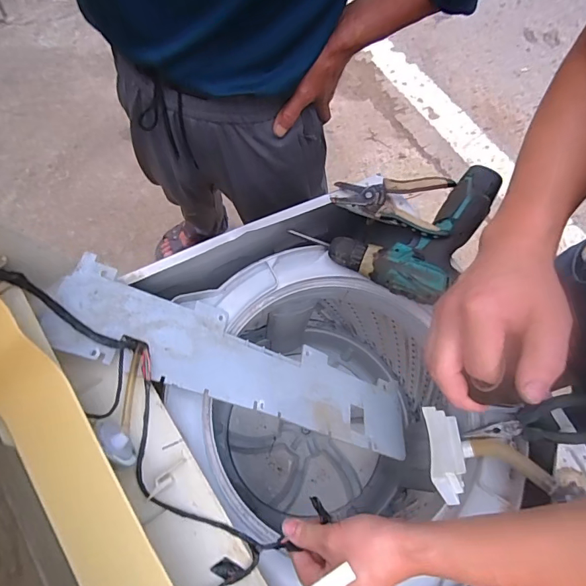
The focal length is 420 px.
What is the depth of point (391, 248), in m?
0.548
